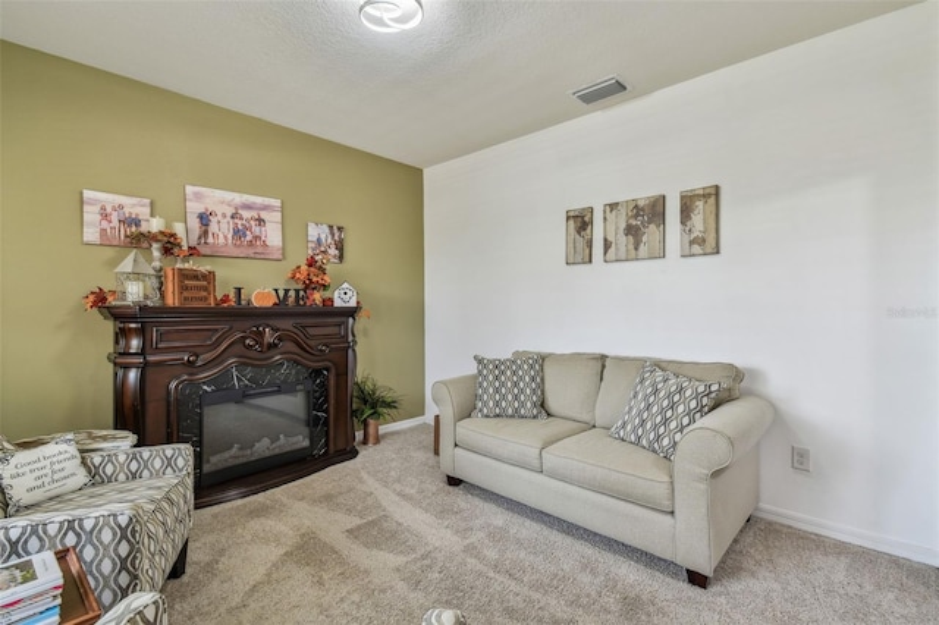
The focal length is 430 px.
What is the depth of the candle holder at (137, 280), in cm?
262.7
